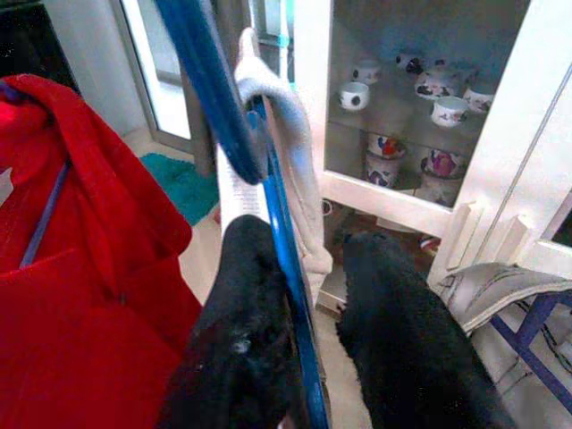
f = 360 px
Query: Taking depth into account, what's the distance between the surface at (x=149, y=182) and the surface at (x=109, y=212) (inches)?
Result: 2.3 inches
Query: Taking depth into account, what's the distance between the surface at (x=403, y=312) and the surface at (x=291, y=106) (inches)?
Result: 2.7 inches
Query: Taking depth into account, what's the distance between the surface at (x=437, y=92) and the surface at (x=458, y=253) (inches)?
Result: 10.7 inches
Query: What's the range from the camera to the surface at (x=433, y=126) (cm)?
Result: 59.8 centimeters
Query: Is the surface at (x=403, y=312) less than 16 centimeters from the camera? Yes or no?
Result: yes
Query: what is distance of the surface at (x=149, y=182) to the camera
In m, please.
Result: 0.336 meters
